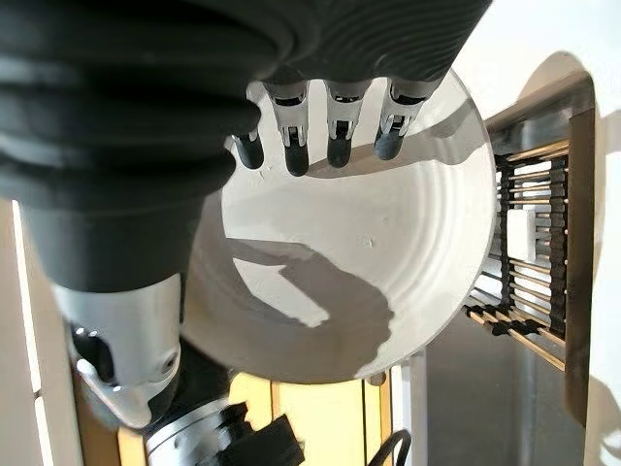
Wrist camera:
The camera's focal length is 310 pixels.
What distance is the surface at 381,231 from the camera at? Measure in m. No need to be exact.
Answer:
0.21 metres.
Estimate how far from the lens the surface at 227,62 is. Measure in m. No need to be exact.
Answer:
0.05 metres.
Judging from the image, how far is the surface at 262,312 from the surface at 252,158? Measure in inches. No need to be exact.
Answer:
4 inches.
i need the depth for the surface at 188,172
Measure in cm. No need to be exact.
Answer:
6 centimetres.
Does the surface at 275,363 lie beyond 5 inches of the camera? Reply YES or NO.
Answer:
YES.
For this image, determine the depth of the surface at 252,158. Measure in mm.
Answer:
181 millimetres.
